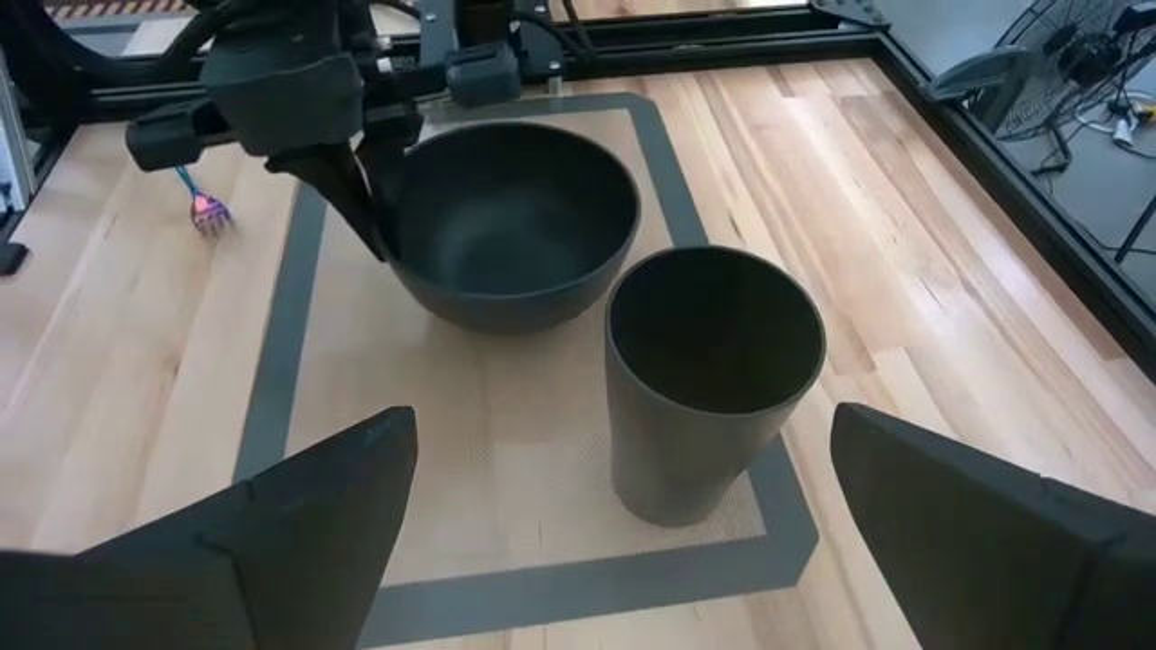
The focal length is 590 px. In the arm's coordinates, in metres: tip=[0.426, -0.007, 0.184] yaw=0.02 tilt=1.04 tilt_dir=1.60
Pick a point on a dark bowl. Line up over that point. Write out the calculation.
Dark bowl: pixel (515, 226)
Spot straight below the gripper: (603, 645)
Offset right in the picture: about -0.051 m
Offset up in the picture: about 0.246 m
Picture right, in the arm's axes = (cos(yaw), sin(yaw)) = (cos(0.02), sin(0.02)) = (1.000, 0.020)
Picture up, in the arm's axes = (-sin(yaw), cos(yaw)) = (-0.020, 1.000)
Move = offset right * picture right + offset up * picture up = -0.051 * (1.000, 0.020) + 0.246 * (-0.020, 1.000) = (-0.056, 0.245) m
Target = tip + move = (0.426, -0.007) + (-0.056, 0.245) = (0.370, 0.238) m
Length of the move = sqrt((-0.056)^2 + 0.245^2) = 0.251 m
Lined up to begin with (within 0.02 m)? 0.251 >= 0.02, so no
